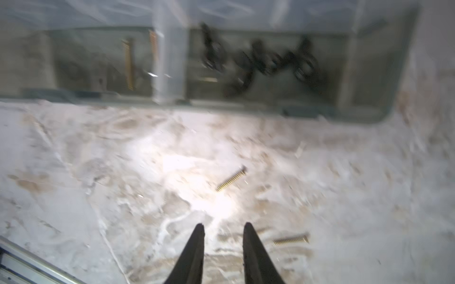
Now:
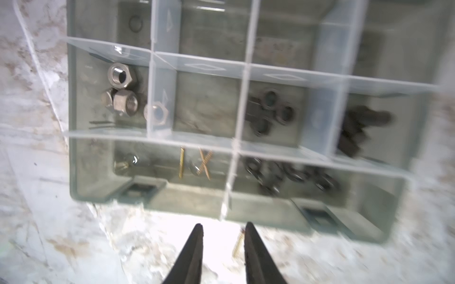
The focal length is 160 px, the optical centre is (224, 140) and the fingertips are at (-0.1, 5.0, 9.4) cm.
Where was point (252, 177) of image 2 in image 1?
[215, 78]
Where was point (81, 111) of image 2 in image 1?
out of view
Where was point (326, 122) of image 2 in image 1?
out of view
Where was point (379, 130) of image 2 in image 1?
out of view
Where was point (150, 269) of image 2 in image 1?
[117, 202]
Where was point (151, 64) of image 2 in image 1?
out of view
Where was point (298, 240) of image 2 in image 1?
[279, 156]
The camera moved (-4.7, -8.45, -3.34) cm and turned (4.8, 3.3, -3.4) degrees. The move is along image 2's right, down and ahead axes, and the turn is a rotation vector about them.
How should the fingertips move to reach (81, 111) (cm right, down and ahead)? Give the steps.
Match in image 1: out of view, so can't triangulate
Depth by eye ≈ 14.7 cm
Right of the camera ≈ -13.1 cm
Down from the camera ≈ -2.5 cm
From the fingertips = (right, down, depth) − fingertips = (-13.1, -2.5, 14.7) − (-0.1, 5.0, 9.4) = (-13.0, -7.5, 5.3) cm
If I closed now, would that point be between the fingertips? no
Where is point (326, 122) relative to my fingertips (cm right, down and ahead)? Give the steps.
Match in image 1: out of view, so can't triangulate
Depth by eye ≈ 13.2 cm
Right of the camera = (x − centre x) × depth ÷ focal length = (326 − 224) × 13.2 ÷ 160 = 8.4 cm
Down from the camera = (y − centre y) × depth ÷ focal length = (122 − 140) × 13.2 ÷ 160 = -1.5 cm
From the fingertips = (right, down, depth) − fingertips = (8.4, -1.5, 13.2) − (-0.1, 5.0, 9.4) = (8.5, -6.5, 3.8) cm
If I closed now, would that point be between the fingertips? no
